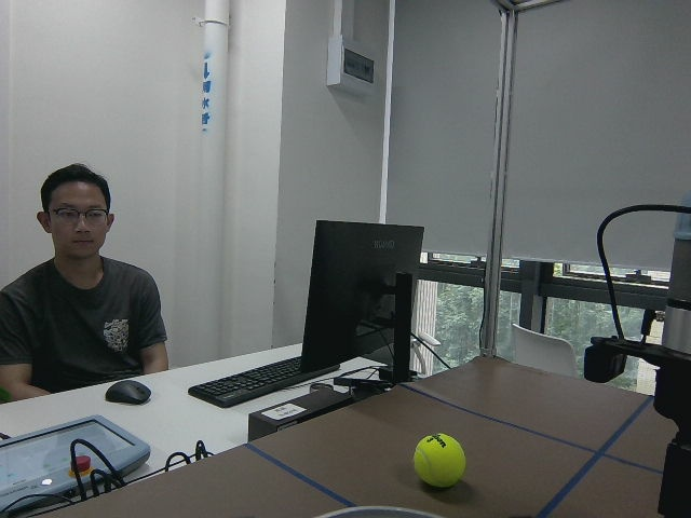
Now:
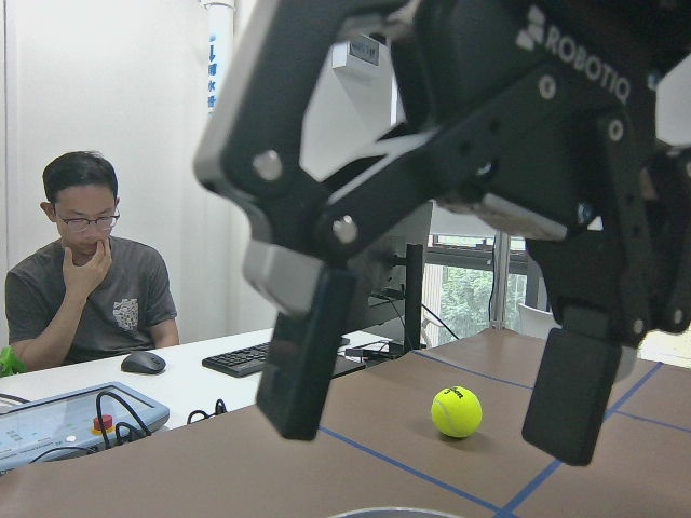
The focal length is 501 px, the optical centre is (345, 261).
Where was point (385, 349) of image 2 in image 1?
[375, 376]
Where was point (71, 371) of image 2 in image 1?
[55, 402]
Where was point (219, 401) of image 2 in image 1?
[199, 443]
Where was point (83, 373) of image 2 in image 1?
[66, 404]
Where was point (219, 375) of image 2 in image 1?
[205, 405]
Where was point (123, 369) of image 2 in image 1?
[107, 399]
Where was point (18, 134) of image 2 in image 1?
[10, 152]
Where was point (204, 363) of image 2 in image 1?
[190, 391]
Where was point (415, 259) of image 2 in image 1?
[404, 288]
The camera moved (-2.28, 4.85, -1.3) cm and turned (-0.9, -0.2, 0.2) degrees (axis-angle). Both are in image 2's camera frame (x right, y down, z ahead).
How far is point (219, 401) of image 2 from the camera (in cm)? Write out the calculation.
In image 1: (199, 443)
Lens distortion: small
Without the rotation = (199, 443) rotated by (0.9, 0.2, -0.2) degrees = (202, 434)
Disparity in y = 434 − 401 = 33 px
Pixels from centre = 434 − 261 = 173 px
Depth = (focal length × move down − pixels from centre × move ahead) ÷ disparity = (501 × 4.85 − 173 × (-1.3)) ÷ 33 = (2429.85 − (-224.9)) ÷ 33 = 2654.75 ÷ 33 = 80.4 cm
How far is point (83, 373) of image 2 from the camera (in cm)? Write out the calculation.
In image 1: (66, 404)
Lens distortion: small
Without the rotation = (66, 404) rotated by (0.9, 0.2, -0.2) degrees = (70, 396)
Disparity in y = 396 − 373 = 23 px
Pixels from centre = 396 − 261 = 135 px
Depth = (focal length × move down − pixels from centre × move ahead) ÷ disparity = (501 × 4.85 − 135 × (-1.3)) ÷ 23 = (2429.85 − (-175.5)) ÷ 23 = 2605.35 ÷ 23 = 113.3 cm
